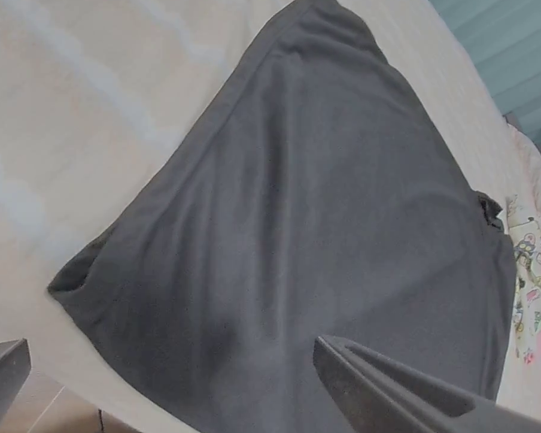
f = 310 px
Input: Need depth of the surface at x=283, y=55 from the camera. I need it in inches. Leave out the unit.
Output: 9.6
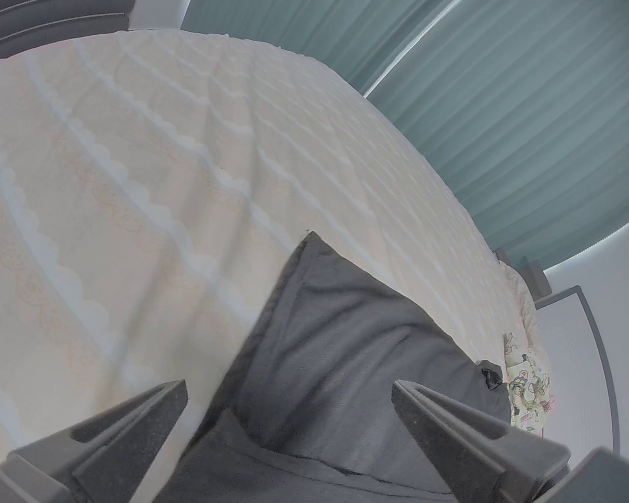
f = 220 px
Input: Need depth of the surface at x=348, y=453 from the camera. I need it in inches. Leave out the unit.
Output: 5.1
